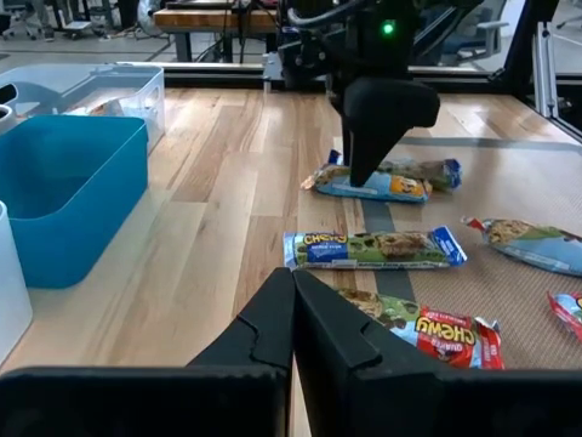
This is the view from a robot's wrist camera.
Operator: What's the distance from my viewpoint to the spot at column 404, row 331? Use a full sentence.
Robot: From the viewpoint of this photo, the spot at column 404, row 331 is 24.4 cm away.
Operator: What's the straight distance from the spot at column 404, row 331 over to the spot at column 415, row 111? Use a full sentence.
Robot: The spot at column 404, row 331 and the spot at column 415, row 111 are 15.1 cm apart.
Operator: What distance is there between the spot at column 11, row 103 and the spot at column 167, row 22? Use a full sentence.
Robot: Measured in 3D, the distance from the spot at column 11, row 103 to the spot at column 167, row 22 is 119.9 cm.
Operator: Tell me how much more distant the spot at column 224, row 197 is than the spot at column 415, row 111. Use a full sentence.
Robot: The depth gap between the spot at column 415, row 111 and the farther spot at column 224, row 197 is 11.9 cm.
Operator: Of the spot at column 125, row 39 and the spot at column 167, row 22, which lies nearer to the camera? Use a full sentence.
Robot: For the spot at column 125, row 39 versus the spot at column 167, row 22, closer to the camera is the spot at column 167, row 22.
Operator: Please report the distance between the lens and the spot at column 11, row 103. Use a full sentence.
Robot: The range from the camera to the spot at column 11, row 103 is 49.6 cm.
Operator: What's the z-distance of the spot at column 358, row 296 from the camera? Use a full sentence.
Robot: In this image, the depth of the spot at column 358, row 296 is roughly 26.7 cm.
